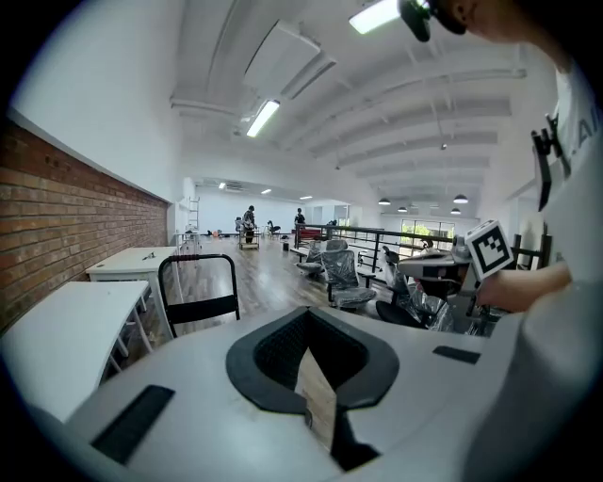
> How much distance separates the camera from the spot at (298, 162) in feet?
14.6
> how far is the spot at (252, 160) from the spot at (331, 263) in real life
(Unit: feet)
11.7
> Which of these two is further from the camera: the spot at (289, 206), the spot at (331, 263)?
spot at (289, 206)
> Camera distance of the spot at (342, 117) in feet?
7.9
